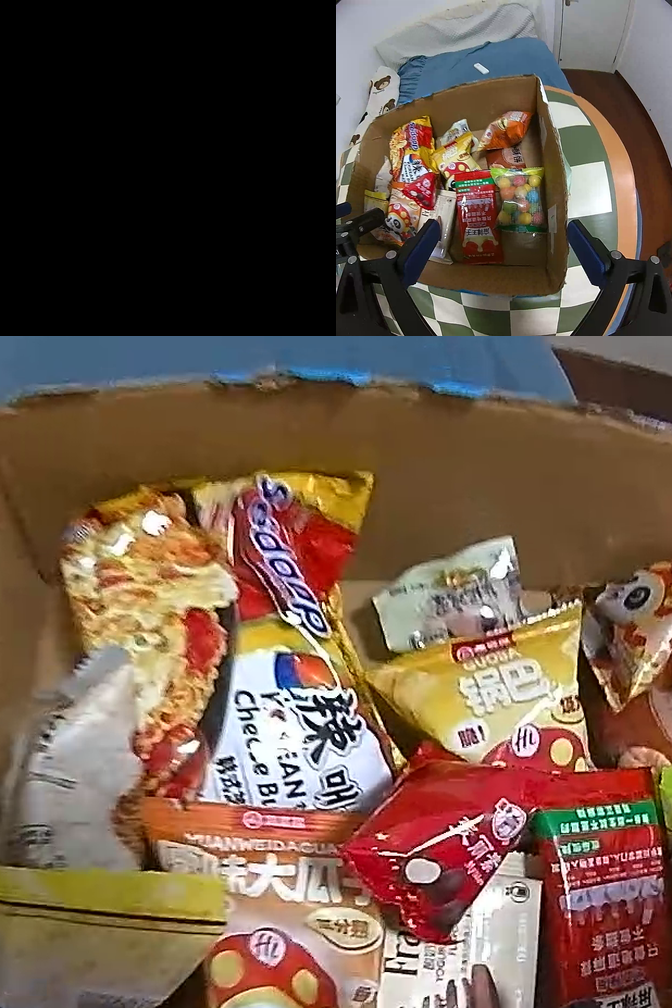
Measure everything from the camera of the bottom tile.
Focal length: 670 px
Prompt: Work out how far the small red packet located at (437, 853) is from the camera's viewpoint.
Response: The depth is 174 mm.

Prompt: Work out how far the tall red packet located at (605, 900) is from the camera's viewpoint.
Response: The depth is 211 mm.

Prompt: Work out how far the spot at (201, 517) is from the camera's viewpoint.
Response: The depth is 216 mm.

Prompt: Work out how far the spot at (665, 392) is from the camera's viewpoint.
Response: The depth is 1770 mm.

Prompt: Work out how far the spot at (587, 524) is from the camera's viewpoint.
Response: The depth is 255 mm.

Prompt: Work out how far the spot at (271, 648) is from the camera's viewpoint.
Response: The depth is 210 mm.

